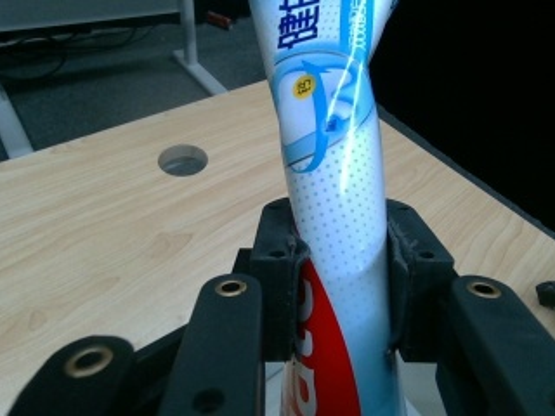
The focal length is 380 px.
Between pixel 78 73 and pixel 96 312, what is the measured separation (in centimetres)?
161.4

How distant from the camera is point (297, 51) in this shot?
84 mm

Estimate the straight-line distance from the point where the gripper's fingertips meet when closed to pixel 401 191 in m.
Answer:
0.311

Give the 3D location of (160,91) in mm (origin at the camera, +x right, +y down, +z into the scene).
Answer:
(-479, -483, 1577)

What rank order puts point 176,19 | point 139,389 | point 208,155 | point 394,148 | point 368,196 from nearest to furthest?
point 139,389 < point 368,196 < point 208,155 < point 394,148 < point 176,19

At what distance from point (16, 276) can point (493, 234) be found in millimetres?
424

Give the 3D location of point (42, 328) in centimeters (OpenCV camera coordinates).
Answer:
(-16.3, 8.4, 26.9)

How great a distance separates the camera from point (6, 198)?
340 mm

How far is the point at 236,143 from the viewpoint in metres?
0.423

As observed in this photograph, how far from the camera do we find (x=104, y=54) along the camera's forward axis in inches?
67.52

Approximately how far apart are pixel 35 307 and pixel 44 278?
2.4cm

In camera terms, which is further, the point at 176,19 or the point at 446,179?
the point at 176,19

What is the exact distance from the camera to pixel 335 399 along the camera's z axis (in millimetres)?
83

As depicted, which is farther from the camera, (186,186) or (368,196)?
(186,186)

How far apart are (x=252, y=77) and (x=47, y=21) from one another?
80.2cm

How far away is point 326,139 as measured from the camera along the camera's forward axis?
83 millimetres

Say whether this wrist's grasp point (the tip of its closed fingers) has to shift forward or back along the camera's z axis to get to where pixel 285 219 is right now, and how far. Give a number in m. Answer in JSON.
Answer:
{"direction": "back", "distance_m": 0.019}

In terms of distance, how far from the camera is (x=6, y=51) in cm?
164.2

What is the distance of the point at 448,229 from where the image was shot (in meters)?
0.369

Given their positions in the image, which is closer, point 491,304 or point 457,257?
point 491,304

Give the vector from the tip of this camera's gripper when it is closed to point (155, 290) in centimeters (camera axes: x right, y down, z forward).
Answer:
(-11.0, 5.6, 18.3)

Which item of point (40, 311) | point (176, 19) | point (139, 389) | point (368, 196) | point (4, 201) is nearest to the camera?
point (139, 389)

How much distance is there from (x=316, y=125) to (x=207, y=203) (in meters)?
0.286

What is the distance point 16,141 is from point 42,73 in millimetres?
462

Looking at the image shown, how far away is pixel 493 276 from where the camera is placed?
336 mm

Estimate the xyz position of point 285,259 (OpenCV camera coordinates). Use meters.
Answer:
(0.002, 0.010, 0.076)

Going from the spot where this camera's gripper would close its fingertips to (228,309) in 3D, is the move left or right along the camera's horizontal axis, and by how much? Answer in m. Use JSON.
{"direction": "left", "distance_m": 0.024}
